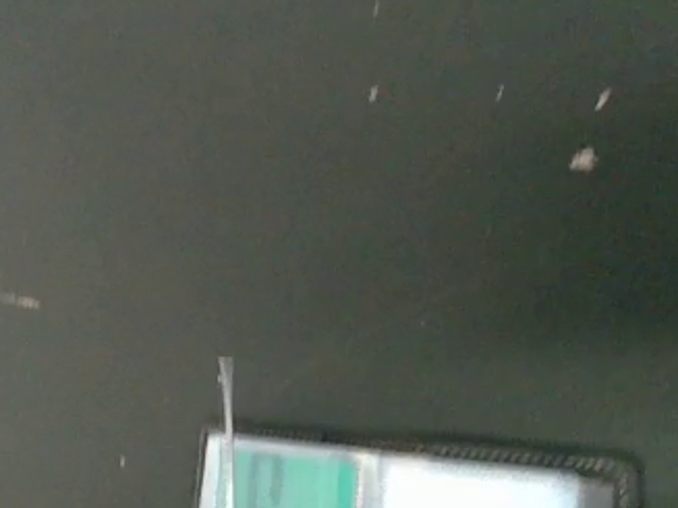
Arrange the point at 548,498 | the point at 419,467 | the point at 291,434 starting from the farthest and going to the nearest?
the point at 291,434 → the point at 419,467 → the point at 548,498

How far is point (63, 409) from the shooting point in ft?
1.171

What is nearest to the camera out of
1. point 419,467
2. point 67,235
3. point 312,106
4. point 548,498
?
point 548,498

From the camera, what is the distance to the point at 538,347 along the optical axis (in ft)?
0.813

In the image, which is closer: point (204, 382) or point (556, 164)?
point (556, 164)

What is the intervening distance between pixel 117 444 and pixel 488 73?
0.672ft

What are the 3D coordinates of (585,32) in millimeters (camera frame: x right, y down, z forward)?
(71, -64, 262)

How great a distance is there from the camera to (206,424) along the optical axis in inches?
12.16

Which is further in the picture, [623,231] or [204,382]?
[204,382]

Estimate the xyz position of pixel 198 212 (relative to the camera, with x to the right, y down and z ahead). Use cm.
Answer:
(-5.8, -1.7, 33.4)

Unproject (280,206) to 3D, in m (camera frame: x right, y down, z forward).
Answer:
(-0.022, -0.018, 0.311)

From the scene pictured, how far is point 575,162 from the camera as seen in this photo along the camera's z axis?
0.254 m

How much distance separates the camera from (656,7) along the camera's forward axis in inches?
9.93

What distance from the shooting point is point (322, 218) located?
29.9cm

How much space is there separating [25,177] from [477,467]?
0.922 feet

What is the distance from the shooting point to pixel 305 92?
0.316 m

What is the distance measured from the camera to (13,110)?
1.398ft

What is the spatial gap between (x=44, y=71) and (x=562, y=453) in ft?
1.046

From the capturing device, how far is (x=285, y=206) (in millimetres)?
310

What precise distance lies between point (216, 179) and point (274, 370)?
3.36 inches

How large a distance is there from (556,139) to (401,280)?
0.063 m

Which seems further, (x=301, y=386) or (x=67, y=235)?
(x=67, y=235)

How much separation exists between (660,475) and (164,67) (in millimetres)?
256
